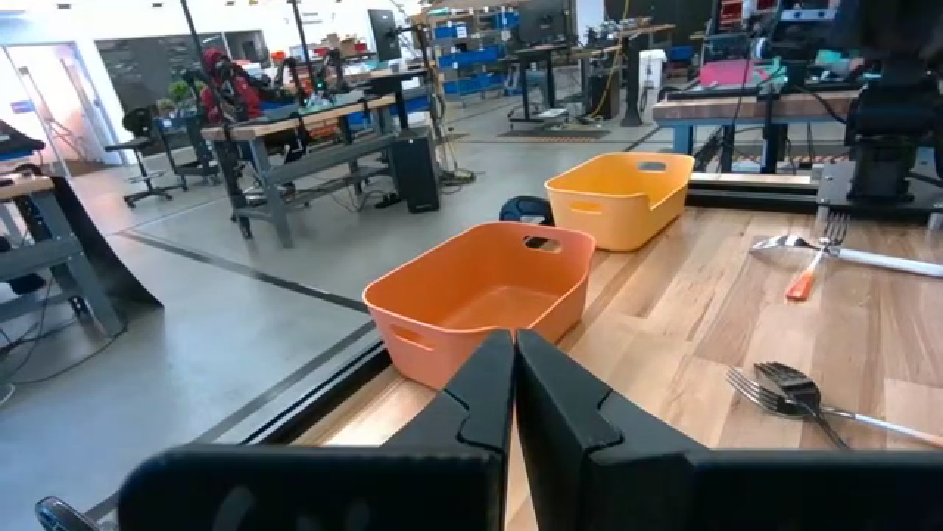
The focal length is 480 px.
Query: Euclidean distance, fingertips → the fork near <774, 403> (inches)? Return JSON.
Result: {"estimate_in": 12.4}
